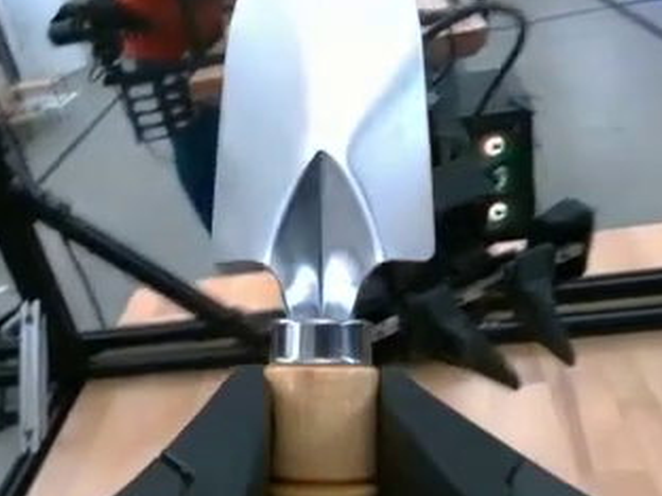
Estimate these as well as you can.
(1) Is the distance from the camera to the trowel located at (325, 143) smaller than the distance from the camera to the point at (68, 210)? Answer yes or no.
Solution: yes
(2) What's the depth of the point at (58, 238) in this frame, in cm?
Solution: 72.5 centimetres, roughly.
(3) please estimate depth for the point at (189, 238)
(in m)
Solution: Approximately 2.862 metres.
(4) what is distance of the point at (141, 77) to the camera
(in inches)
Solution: Somewhere near 79.6 inches.
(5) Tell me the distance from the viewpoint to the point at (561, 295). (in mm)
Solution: I'd say 707 millimetres.
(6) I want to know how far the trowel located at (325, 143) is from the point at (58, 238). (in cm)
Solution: approx 68.7 centimetres
